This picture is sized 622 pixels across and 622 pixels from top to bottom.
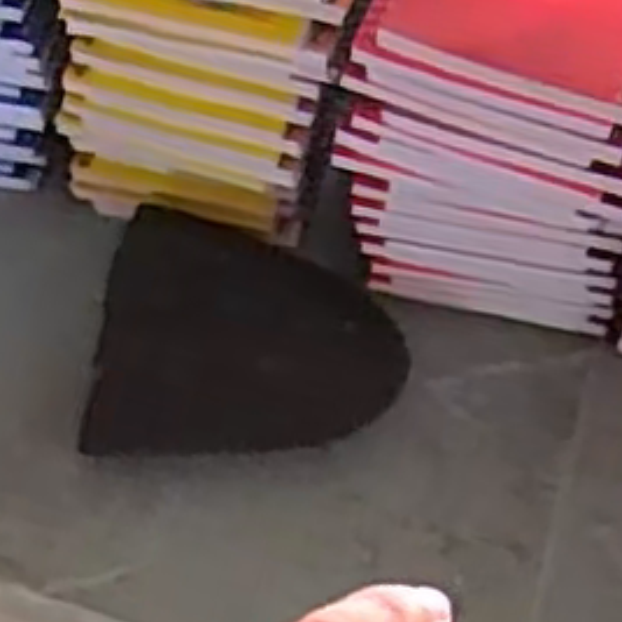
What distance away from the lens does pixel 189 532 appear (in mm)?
477

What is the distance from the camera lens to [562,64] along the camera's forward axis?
0.418 meters

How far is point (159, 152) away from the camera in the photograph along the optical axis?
506 millimetres

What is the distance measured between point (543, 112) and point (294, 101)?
0.089 metres

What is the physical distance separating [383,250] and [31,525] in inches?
6.16

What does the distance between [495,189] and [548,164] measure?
23mm

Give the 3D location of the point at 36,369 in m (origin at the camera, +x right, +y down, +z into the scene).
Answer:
(-0.100, 0.021, 0.500)

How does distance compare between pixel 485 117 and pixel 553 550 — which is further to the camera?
pixel 553 550

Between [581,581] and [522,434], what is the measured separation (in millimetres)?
56

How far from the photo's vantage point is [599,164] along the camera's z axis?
0.424 metres

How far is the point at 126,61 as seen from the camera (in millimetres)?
476

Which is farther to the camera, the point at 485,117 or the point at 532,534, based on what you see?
the point at 532,534

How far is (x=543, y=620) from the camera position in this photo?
0.460 meters

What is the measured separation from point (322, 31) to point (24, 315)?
16.0cm

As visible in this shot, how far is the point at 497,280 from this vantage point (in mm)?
496

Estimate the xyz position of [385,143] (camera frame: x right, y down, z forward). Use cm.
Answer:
(2.4, -5.4, 44.7)

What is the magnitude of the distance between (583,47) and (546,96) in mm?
19

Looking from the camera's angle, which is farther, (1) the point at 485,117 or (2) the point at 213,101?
(2) the point at 213,101

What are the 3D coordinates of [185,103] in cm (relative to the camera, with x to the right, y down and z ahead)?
(-4.4, -7.2, 48.4)

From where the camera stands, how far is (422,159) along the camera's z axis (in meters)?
0.452

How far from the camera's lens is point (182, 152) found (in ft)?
1.647
